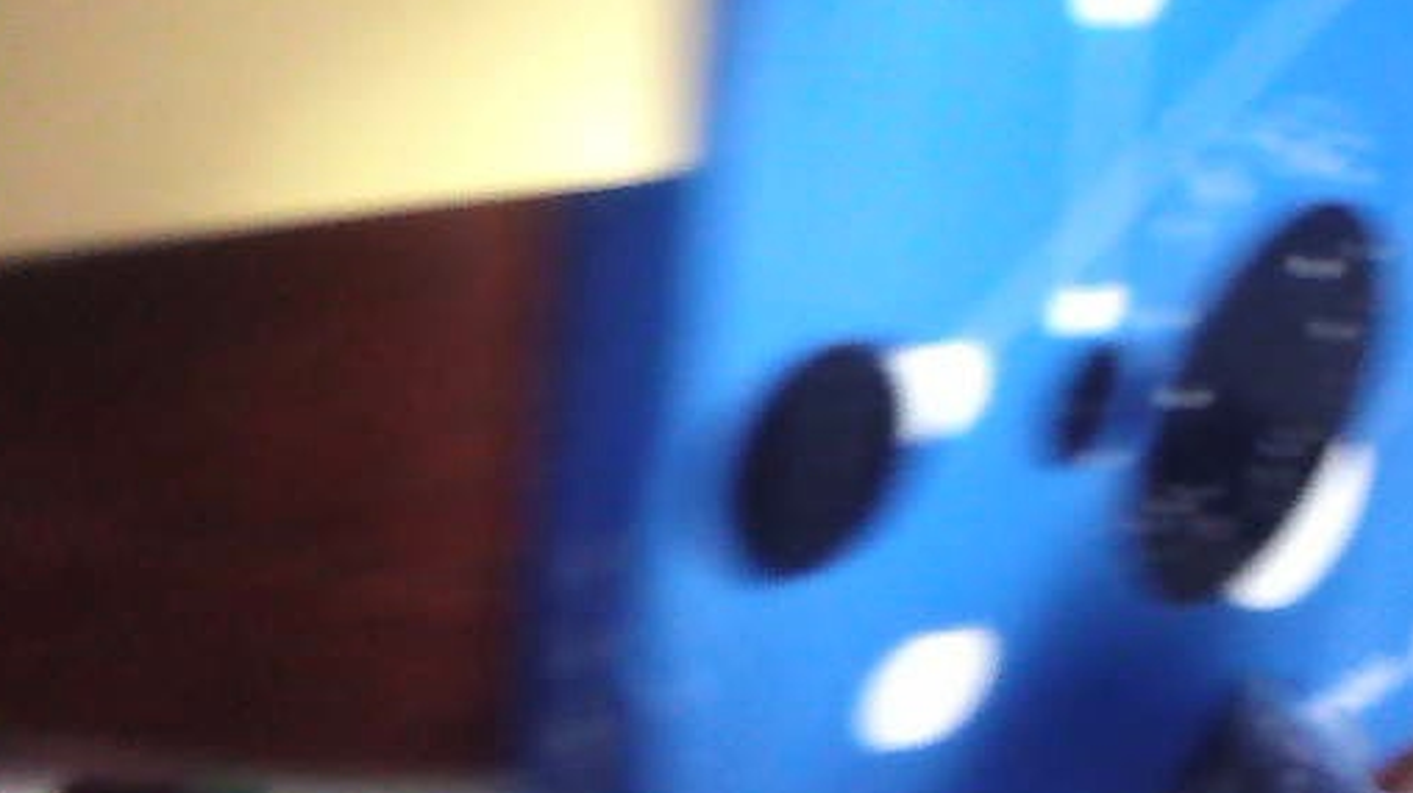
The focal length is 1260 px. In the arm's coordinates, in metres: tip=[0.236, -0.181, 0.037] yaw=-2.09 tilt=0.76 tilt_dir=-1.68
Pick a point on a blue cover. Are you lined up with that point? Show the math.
Blue cover: pixel (1130, 101)
Where the gripper would land if lowered vertically: (751, 720)
Offset right in the picture ≈ 0.006 m
Offset up in the picture ≈ 0.050 m
Picture right, in the arm's axes = (cos(yaw), sin(yaw)) = (cos(-2.09), sin(-2.09)) = (-0.496, -0.868)
Picture up, in the arm's axes = (-sin(yaw), cos(yaw)) = (0.868, -0.496)
Move = offset right · picture right + offset up · picture up = 0.006 · (-0.496, -0.868) + 0.050 · (0.868, -0.496) = (0.040, -0.030) m
Goal = tip + move = (0.236, -0.181) + (0.040, -0.030) = (0.276, -0.211) m
Distance to move = √(0.040² + (-0.030)²) = 0.050 m
Lined up (within 0.02 m)? 0.050 ≥ 0.02, so no
